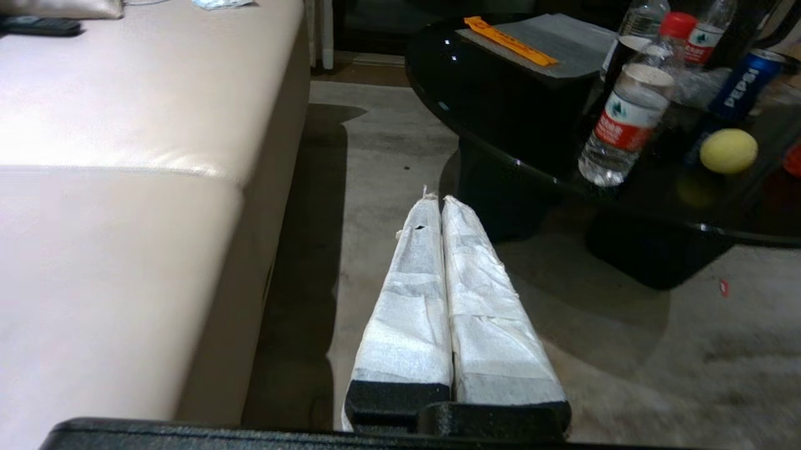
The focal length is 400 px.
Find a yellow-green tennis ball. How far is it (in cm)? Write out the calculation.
Pixel: (729, 147)
Edge pixels: (729, 129), (729, 174)
Size in pixels = 174 - 129 = 45 px
Physical size ~ 6.6 cm
Depth = focal length * physical size / size in pixels = 400 * 6.6 / 45 = 58.7 cm
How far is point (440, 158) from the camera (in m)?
1.34
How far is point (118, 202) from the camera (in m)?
0.44
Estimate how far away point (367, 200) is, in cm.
114.9
